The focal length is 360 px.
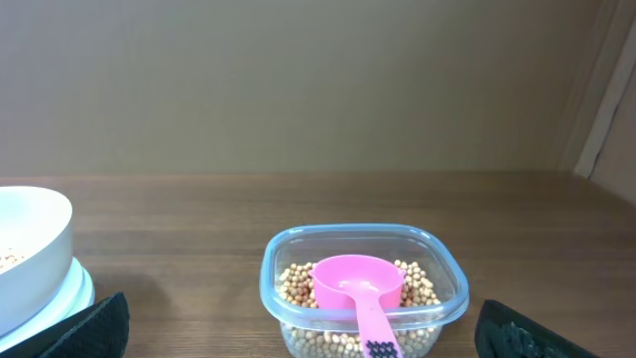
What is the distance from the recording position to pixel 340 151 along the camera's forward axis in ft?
2.06

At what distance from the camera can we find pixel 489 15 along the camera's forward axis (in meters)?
0.56

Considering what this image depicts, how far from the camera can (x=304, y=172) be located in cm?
63.3

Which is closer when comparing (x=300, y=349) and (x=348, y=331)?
(x=348, y=331)

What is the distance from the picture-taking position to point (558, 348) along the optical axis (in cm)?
6.9

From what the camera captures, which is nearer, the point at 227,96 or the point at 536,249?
the point at 536,249

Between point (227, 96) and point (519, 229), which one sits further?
point (227, 96)

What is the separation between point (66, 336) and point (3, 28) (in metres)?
0.64

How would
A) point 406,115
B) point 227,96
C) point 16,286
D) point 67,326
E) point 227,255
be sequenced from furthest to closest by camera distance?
point 406,115
point 227,96
point 227,255
point 16,286
point 67,326

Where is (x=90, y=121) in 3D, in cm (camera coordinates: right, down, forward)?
(-36.7, -9.2, 56.4)

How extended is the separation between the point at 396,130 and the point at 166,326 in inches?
18.11

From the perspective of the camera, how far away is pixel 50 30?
1.651 feet

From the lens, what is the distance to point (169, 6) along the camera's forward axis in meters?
0.51

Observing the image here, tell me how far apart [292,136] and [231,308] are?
33.4 cm

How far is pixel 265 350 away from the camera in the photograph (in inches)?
11.79

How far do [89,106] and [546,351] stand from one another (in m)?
0.65

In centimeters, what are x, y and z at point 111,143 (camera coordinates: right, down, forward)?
(-34.2, -5.8, 58.2)

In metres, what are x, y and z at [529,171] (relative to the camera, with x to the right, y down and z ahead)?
(0.387, -0.013, 0.672)

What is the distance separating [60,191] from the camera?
1.771ft

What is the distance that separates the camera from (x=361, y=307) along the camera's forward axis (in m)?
0.24

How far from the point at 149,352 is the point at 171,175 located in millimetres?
368

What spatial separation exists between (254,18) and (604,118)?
0.61 metres

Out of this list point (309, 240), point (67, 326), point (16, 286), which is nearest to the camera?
point (67, 326)
